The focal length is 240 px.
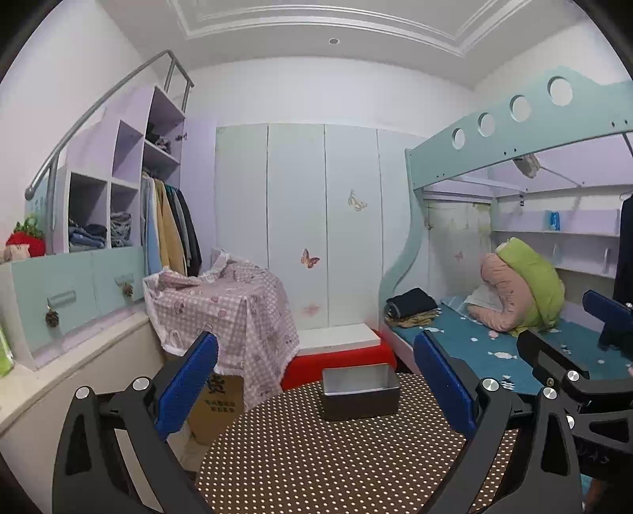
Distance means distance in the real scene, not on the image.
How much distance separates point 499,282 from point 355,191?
1.154 meters

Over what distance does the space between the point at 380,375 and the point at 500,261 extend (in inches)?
54.57

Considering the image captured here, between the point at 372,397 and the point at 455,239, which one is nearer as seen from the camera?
the point at 372,397

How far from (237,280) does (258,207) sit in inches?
20.96

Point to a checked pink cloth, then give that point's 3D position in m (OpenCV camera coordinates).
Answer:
(226, 305), at (-0.338, 0.149, 0.858)

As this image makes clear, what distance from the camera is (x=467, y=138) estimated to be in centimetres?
94.3

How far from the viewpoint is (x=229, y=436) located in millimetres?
337

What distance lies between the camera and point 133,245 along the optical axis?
0.916 metres

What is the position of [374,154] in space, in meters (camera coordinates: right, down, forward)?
(0.414, -0.797, 1.616)

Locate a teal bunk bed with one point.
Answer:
(526, 131)

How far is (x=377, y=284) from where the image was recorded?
171.9 centimetres

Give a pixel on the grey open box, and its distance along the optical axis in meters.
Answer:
[360, 392], 0.381 meters

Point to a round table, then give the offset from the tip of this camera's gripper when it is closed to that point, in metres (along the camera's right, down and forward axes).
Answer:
(317, 455), offset (0.000, 0.268, 0.172)

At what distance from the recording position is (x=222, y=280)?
1322 mm

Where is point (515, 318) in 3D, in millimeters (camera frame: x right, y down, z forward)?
(1162, 317, 1060)

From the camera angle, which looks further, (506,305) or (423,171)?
(423,171)

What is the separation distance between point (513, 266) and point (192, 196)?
2.107 metres

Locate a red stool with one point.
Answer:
[340, 362]

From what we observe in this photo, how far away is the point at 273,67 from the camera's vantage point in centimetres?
144.4

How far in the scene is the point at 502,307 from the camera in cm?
119.7

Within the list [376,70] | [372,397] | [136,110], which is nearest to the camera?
[372,397]

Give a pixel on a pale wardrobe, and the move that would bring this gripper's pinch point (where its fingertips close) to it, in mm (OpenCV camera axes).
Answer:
(297,222), offset (-132, -318, 1472)

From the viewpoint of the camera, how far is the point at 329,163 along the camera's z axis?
1.587 m
